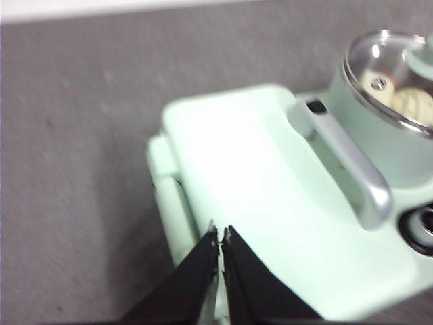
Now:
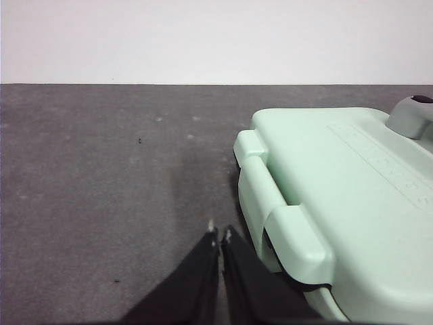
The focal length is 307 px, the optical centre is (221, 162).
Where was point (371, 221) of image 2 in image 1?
hidden
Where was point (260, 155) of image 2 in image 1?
[171, 175]
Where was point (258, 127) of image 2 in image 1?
[168, 135]
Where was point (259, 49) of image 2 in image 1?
out of view
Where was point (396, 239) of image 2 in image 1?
hidden
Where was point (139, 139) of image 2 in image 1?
[49, 121]
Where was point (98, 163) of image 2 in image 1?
[10, 166]
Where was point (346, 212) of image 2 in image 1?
hidden
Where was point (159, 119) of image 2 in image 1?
[66, 83]
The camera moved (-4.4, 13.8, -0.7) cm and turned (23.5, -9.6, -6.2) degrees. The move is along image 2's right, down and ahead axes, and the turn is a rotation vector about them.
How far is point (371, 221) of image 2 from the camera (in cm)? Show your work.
Match in image 1: hidden, so can't triangulate
Depth by eye ≈ 19.0 cm
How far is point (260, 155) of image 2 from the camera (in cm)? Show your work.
Match in image 1: (171, 175)
Lens distortion: small
With the camera's turn undone = (171, 175) rotated by (-23.5, 9.6, 6.2) degrees = (212, 307)
Shift in y = 307 − 155 = 152 px
Pixels from centre = 307 − 162 = 145 px
Depth = (focal length × move down − pixels from centre × move ahead) ÷ shift = (307 × 13.8 − 145 × (-0.7)) ÷ 152 = (4236.6 − (-101.5)) ÷ 152 = 4338.1 ÷ 152 = 28.5 cm
